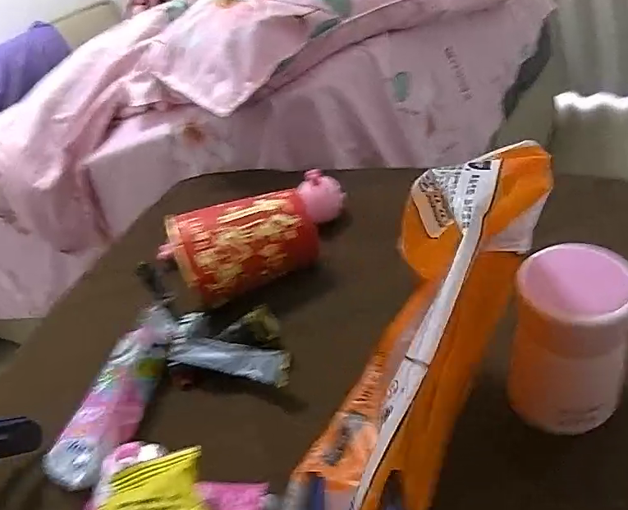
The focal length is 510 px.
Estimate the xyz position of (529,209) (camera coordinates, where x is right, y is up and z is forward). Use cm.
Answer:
(6.0, 1.5, 13.3)

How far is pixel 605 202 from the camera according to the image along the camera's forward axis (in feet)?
1.06

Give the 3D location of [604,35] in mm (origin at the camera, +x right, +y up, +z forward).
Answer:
(1085, 924, 1622)

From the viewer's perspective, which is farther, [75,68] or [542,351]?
[75,68]

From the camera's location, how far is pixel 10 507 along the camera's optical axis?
229mm

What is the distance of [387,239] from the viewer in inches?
13.40

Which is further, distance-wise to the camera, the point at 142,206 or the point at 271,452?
the point at 142,206

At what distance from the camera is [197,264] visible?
0.946 feet

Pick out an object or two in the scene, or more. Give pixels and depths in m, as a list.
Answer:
- pink cup (575, 345): 0.163 m

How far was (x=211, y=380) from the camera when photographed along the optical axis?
27.1 cm

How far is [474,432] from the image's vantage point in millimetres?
202

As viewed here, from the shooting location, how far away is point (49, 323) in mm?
383

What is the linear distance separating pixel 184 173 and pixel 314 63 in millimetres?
202

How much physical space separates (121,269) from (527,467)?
353 mm

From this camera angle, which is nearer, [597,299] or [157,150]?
[597,299]

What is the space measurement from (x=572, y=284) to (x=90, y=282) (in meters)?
0.38

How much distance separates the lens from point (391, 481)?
10.2 cm

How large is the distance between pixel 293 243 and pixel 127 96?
48.4 centimetres
